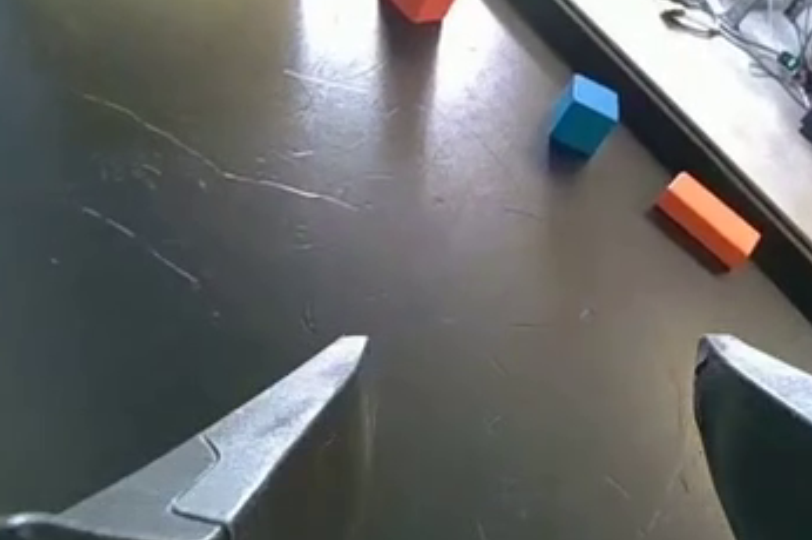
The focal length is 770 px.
Input: Sliding the camera sideways to get the blue block @ column 585, row 118 out of the shot quickest, which way should it move, left or right?
Output: left
Input: Would a gripper nudging the blue block @ column 585, row 118 straight to the image's closest side edge push it left or right?
Output: right
